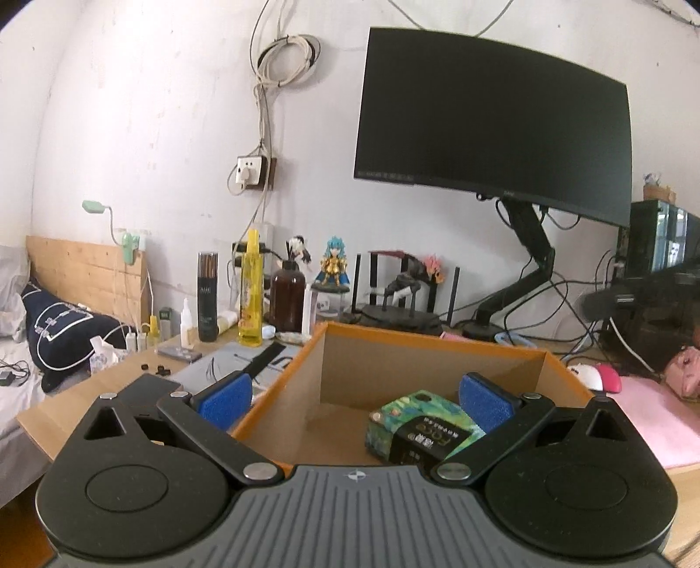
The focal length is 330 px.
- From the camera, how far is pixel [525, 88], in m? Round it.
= 0.47
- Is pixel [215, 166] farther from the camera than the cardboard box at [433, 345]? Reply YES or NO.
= YES.
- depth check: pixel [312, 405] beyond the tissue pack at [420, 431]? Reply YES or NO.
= YES.
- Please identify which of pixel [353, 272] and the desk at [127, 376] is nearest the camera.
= desk at [127, 376]
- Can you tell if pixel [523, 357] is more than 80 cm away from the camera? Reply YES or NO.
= NO.
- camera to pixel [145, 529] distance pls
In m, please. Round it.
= 0.03
